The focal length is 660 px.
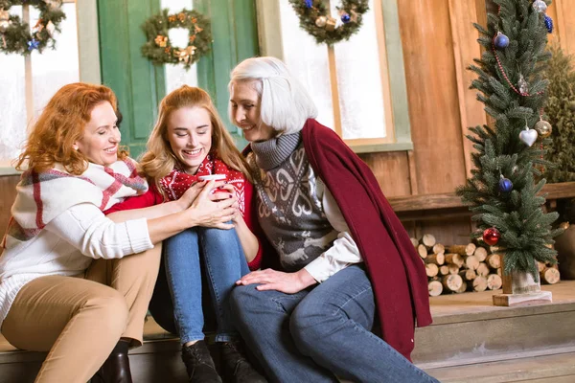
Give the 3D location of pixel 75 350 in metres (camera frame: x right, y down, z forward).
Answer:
(-0.59, 0.45, 1.83)

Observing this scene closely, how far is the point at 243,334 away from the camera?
2111 millimetres

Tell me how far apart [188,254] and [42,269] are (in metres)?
0.49

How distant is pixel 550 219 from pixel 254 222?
1.34 meters

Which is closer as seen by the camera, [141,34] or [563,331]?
[563,331]

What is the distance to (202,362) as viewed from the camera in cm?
203

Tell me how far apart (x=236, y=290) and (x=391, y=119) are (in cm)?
270

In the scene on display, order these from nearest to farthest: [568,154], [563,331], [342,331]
1. [342,331]
2. [563,331]
3. [568,154]

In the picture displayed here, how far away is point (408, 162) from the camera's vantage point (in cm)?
452

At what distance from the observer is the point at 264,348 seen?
2.07 m

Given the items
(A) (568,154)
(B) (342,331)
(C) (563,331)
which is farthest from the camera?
(A) (568,154)

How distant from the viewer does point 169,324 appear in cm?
237

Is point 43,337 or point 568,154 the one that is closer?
point 43,337

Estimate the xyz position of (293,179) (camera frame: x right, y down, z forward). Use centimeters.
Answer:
(2, -4, 223)

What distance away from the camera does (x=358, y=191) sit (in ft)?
6.86

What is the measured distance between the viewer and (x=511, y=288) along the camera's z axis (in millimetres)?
2891

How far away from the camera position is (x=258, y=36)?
4492 mm

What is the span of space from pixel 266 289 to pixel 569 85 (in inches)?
125

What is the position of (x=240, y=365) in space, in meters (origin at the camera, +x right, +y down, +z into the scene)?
(-0.15, 0.55, 2.08)

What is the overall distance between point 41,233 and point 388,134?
2.86 metres

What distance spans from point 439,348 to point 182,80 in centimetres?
259

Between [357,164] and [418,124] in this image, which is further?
[418,124]

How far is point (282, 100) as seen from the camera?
2193 millimetres
